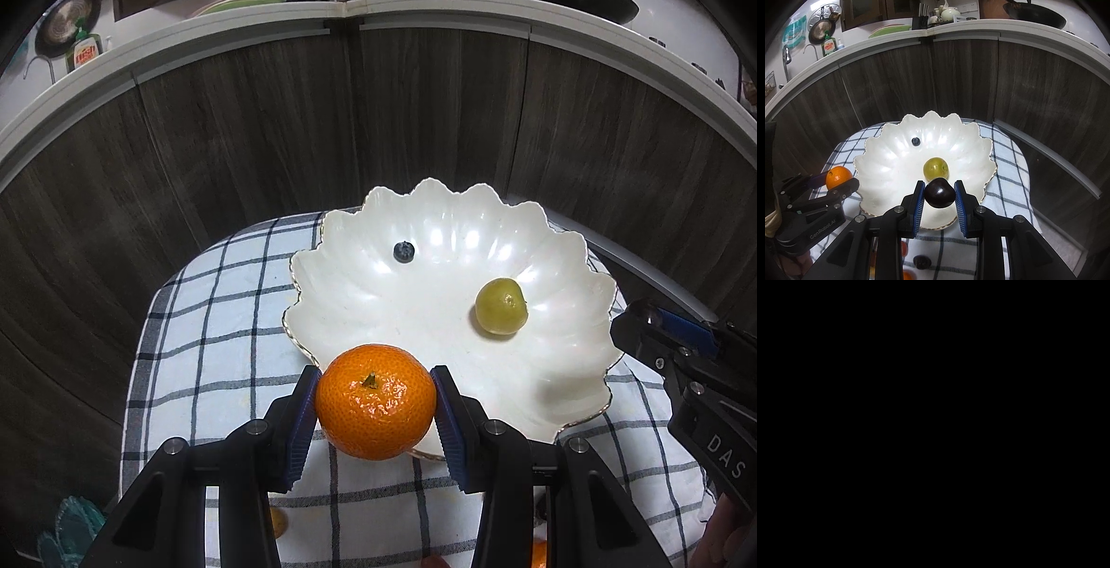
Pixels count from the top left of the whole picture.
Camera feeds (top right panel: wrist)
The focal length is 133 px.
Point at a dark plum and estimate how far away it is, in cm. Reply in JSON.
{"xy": [939, 195], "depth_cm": 10.3}
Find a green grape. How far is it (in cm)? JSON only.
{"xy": [936, 168], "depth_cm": 23.6}
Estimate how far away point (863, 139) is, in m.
0.403
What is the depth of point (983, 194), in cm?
17.1
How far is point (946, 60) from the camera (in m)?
0.516
